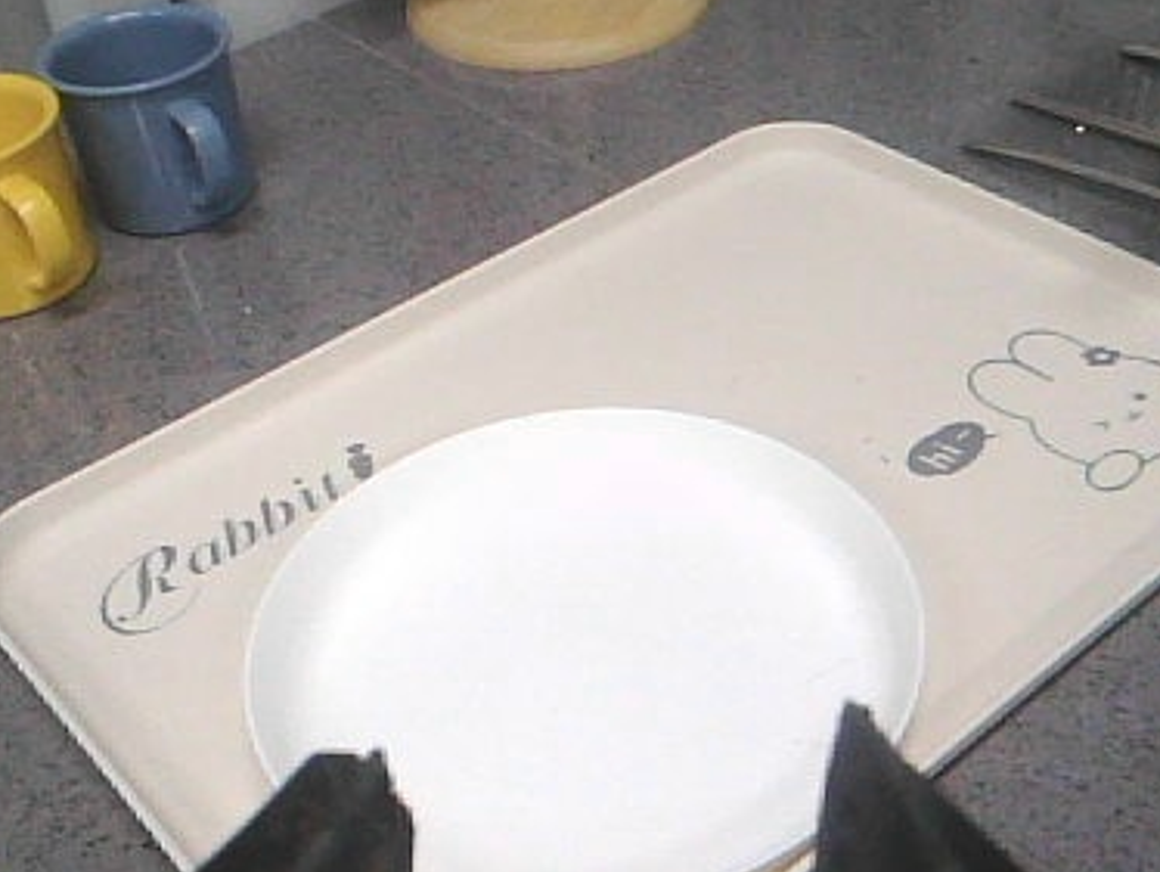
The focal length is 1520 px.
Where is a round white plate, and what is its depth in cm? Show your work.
Position in the image: (597, 622)
Edge pixels: (249, 667), (919, 667)
Size in pixels = 919 - 249 = 670 px
True size ≈ 17.8 cm
Distance = focal length * true size / size in pixels = 1520 * 17.8 / 670 = 40.4 cm
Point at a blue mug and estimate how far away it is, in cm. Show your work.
Position in the image: (144, 79)
Edge pixels: (126, 12), (167, 234)
Size in pixels = sqrt((167 - 126)^2 + (234 - 12)^2) = 226 px
True size ≈ 9.2 cm
Distance = focal length * true size / size in pixels = 1520 * 9.2 / 226 = 61.9 cm
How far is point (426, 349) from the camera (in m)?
0.545
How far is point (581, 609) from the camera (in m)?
0.437
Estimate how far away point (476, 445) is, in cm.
47.2
